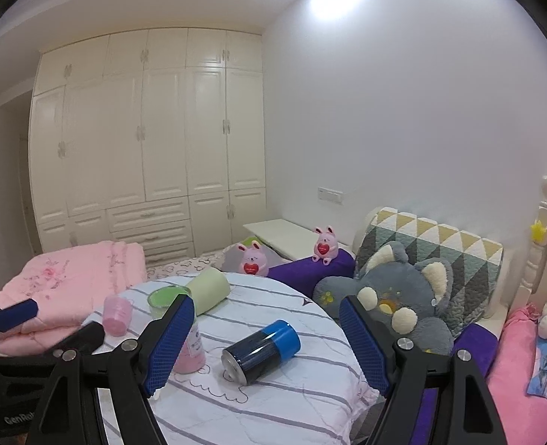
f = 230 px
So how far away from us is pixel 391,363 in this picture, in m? About 0.07 m.
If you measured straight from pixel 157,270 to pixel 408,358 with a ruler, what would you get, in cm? About 173 cm.
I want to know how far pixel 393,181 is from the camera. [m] About 1.08 m.
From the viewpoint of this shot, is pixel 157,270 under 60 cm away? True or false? False.
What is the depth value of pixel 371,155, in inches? About 46 in.
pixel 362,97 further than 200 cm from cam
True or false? False.
